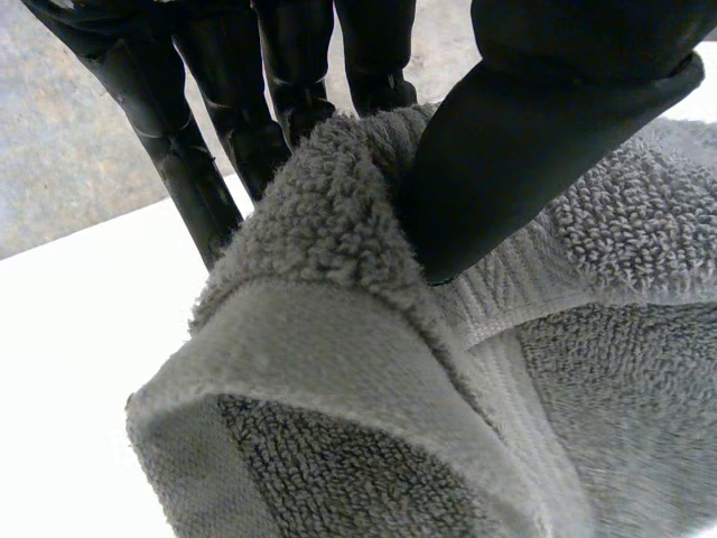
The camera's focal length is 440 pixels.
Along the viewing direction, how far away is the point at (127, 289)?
42.7 centimeters

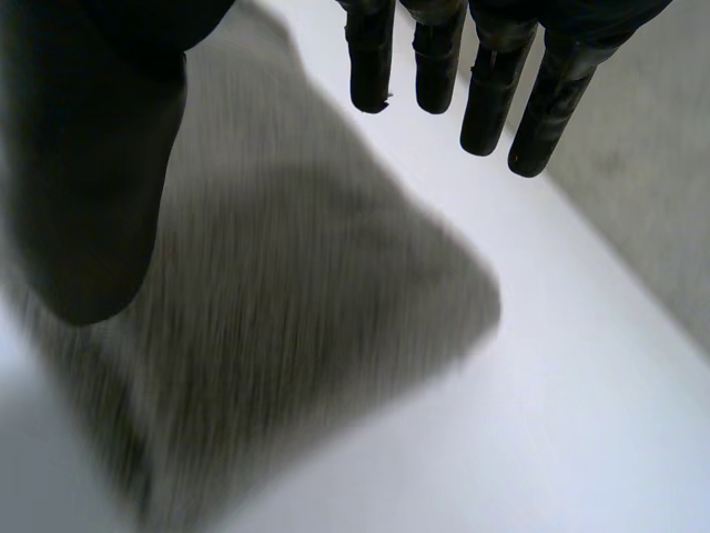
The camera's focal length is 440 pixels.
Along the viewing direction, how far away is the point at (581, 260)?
49.3 centimeters

